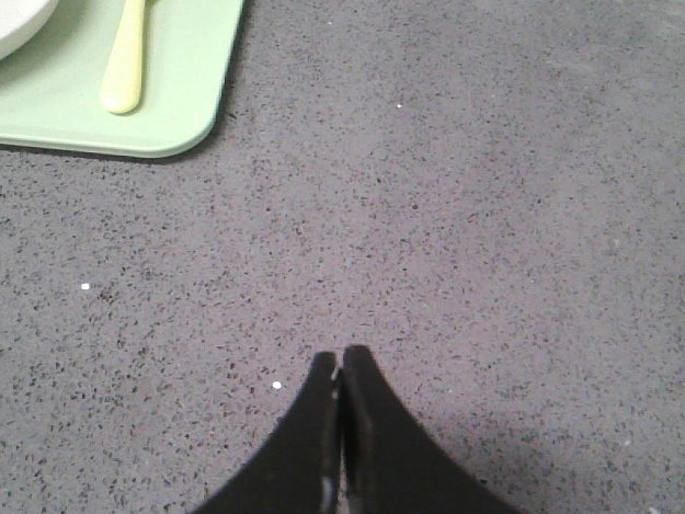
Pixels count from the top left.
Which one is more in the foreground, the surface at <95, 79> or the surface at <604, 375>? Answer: The surface at <604, 375>
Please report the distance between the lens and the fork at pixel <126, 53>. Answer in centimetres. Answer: 34.1 centimeters
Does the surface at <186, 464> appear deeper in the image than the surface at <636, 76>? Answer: No
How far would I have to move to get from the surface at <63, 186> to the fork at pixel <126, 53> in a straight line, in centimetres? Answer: 10.5 centimeters
